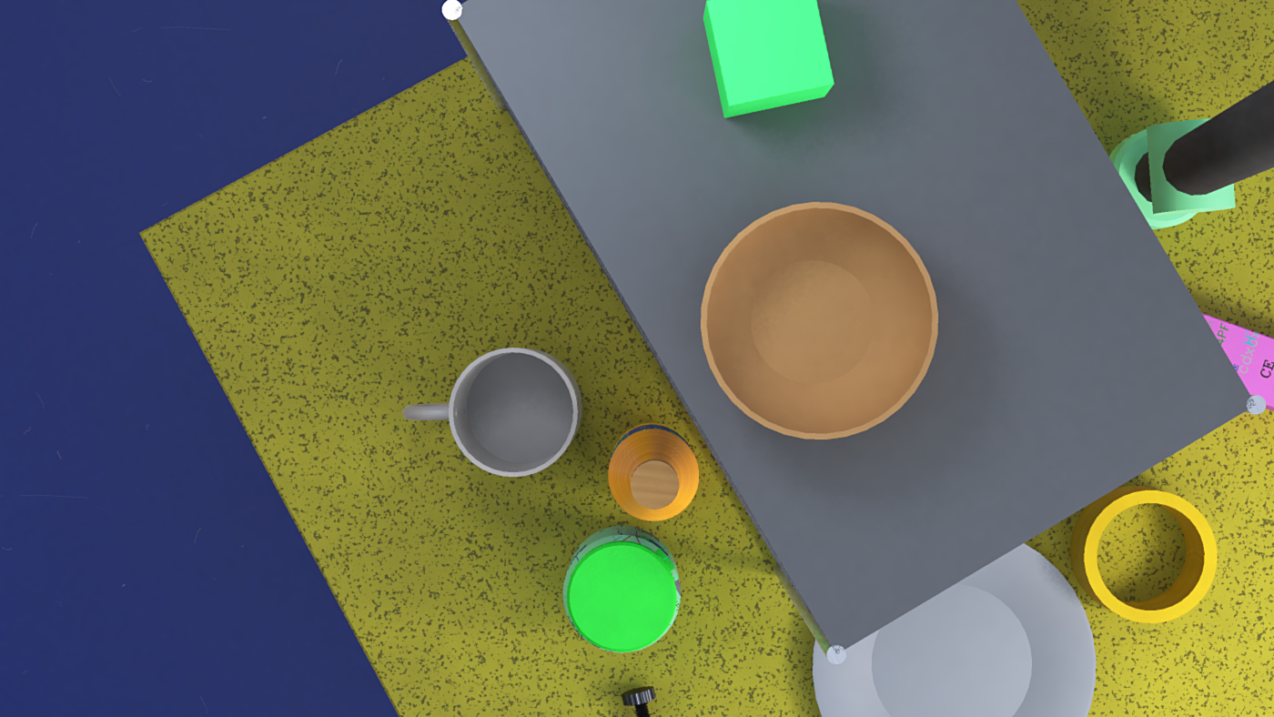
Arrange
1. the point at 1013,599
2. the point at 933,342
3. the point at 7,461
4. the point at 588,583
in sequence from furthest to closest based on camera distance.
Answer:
the point at 7,461
the point at 1013,599
the point at 588,583
the point at 933,342

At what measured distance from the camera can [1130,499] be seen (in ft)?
4.687

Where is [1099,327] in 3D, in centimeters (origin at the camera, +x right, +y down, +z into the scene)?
(24.3, -1.6, 106.5)

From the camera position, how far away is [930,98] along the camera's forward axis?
41.92 inches

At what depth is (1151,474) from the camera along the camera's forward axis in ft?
4.845

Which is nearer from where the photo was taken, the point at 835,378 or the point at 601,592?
the point at 835,378

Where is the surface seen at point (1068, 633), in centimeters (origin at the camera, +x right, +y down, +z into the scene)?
(31.1, 19.8, 146.4)

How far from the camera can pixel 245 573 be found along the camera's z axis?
2.166 meters

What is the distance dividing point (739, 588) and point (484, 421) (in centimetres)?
22.1

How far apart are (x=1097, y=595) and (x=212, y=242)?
2.237 ft

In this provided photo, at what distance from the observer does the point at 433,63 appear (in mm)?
2163

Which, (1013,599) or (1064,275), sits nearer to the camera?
(1064,275)

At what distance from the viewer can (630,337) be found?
4.843 feet

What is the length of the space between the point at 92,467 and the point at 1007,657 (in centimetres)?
110.0

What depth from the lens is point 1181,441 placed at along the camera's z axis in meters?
1.066

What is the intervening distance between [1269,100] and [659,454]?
0.463 metres

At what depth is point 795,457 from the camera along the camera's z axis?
106.6 centimetres

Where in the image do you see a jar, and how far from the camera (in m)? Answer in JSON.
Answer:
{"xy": [621, 589], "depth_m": 1.377}
